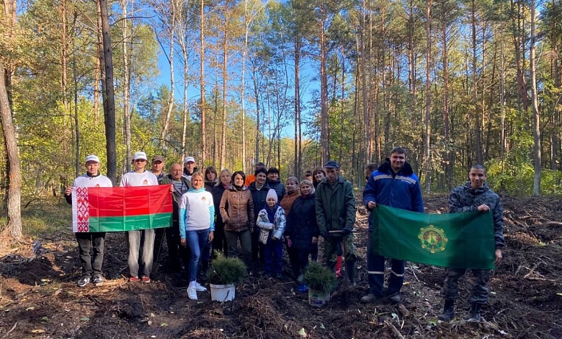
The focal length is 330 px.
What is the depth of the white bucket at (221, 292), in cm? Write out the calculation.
Edge pixels: (210, 293), (235, 293)
Actual size ≈ 36.2 cm
Apparent size = 235 - 210 = 25 px
Distance from the camera = focal length × actual size / apparent size = 330 × 36.2 / 25 = 477.8 cm
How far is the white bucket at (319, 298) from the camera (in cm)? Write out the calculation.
Edge pixels: (308, 297), (330, 297)
Actual size ≈ 32.2 cm
Apparent size = 330 - 308 = 22 px
Distance from the camera = focal length × actual size / apparent size = 330 × 32.2 / 22 = 483.0 cm
